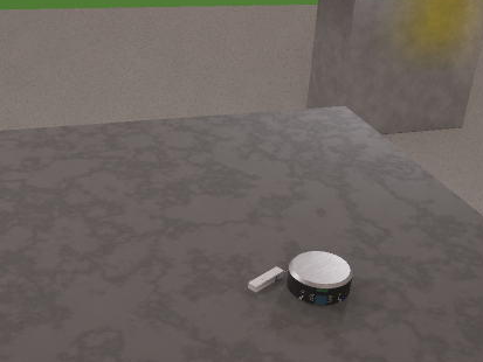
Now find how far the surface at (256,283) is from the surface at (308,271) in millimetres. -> 70 millimeters
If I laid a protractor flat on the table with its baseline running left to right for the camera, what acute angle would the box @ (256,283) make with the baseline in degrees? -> 46 deg
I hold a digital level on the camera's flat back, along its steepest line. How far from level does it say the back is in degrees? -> 63 deg
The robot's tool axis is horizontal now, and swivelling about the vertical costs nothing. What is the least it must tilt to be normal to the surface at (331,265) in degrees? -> 90 deg
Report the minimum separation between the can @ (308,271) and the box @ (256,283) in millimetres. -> 8 millimeters
